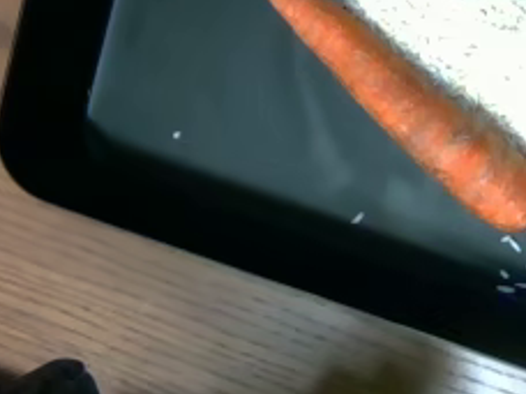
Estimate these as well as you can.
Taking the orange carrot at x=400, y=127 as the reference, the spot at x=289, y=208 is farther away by 4 cm.
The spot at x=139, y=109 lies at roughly 32 cm from the camera.
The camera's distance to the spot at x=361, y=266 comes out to 30 cm.
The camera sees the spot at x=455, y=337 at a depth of 26 cm.
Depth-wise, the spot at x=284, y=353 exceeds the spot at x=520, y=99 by 6 cm.
